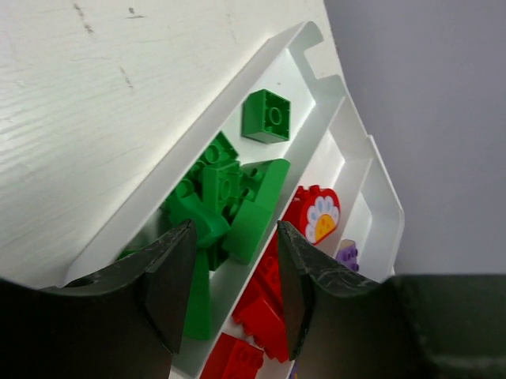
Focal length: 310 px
* **sideways move to the white rectangular plastic tray seen at (x=330, y=151):** Right 3.7 inches
* **the green lego seen at (x=198, y=321) sideways correction:** Left 0.8 inches
* **L/R of the green studded plastic brick seen at (x=266, y=110) w.r.t. gripper:** Right
* **forward gap from fingertips along the gripper's pointing direction to the white rectangular plastic tray seen at (x=330, y=151):** 6.4 inches
